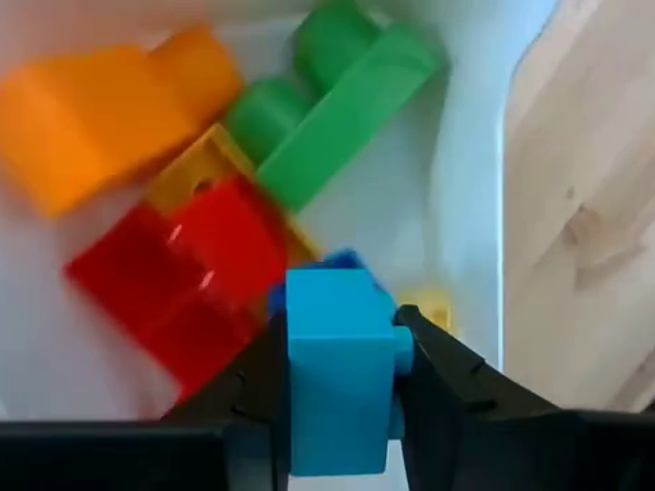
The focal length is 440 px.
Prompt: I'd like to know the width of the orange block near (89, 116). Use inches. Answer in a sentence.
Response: Measured across, the orange block near (89, 116) comes to 1.2 inches.

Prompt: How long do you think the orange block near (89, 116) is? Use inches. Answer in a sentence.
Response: Along its longest axis, the orange block near (89, 116) measures 2.7 inches.

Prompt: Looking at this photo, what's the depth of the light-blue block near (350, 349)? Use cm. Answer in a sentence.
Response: In camera coordinates, the light-blue block near (350, 349) has a depth of 7.6 centimetres.

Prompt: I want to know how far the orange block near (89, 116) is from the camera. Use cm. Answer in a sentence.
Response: The orange block near (89, 116) is at a depth of 10.1 centimetres.

